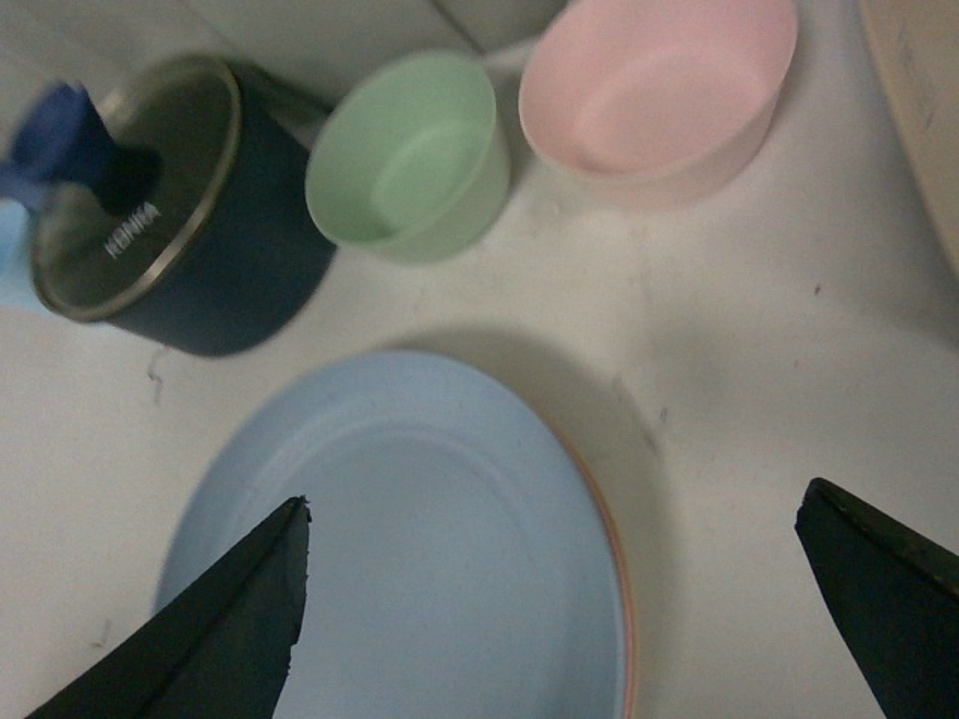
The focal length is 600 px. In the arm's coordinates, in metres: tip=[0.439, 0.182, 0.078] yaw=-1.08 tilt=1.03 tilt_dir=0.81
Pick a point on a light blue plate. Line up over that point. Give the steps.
Light blue plate: at (465, 598)
Going straight down, the gripper lands at: (687, 577)
Error right in the image ≈ -0.091 m
Error up in the image ≈ -0.007 m
Image right, in the arm's axes = (cos(yaw), sin(yaw)) = (cos(-1.08), sin(-1.08)) = (0.471, -0.882)
Image up, in the arm's axes = (-sin(yaw), cos(yaw)) = (0.882, 0.471)
Move = error right × image right + error up × image up = -0.091 × (0.471, -0.882) + (-0.007) × (0.882, 0.471) = (-0.049, 0.077) m
Goal = tip + move = (0.439, 0.182) + (-0.049, 0.077) = (0.390, 0.259) m
Length of the move = √((-0.049)² + 0.077²) = 0.091 m
Lined up before moving (within 0.02 m)? 0.091 ≥ 0.02, so no
